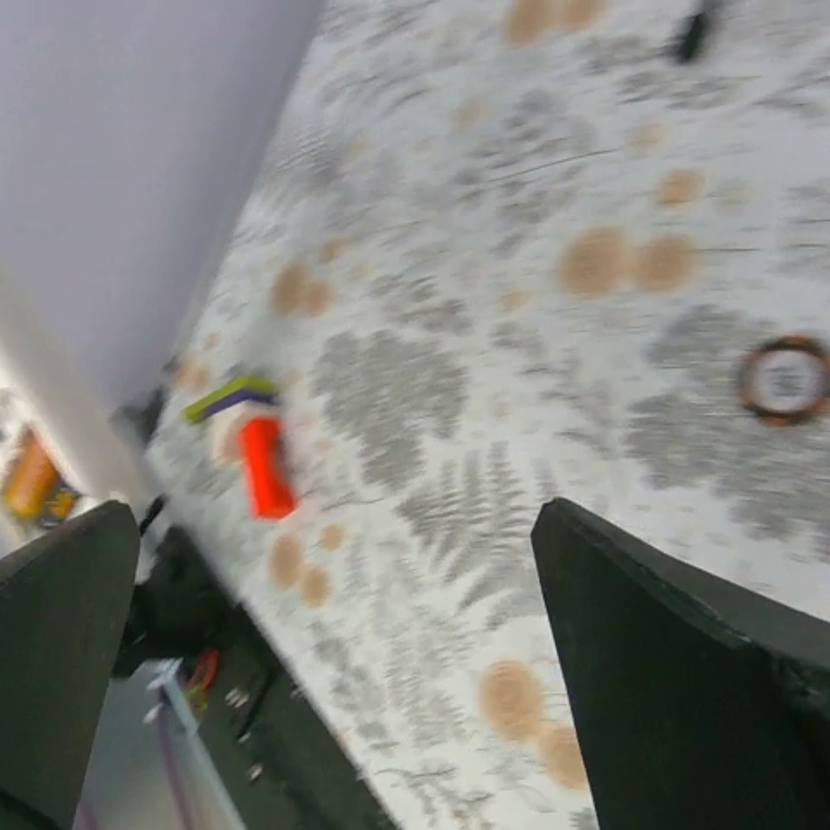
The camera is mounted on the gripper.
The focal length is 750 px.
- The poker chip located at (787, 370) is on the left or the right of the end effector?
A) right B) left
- A
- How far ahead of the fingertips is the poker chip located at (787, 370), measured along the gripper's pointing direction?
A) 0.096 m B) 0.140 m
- B
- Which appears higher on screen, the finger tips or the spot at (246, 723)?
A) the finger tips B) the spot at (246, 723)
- A
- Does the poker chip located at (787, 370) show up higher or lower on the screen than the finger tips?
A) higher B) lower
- A
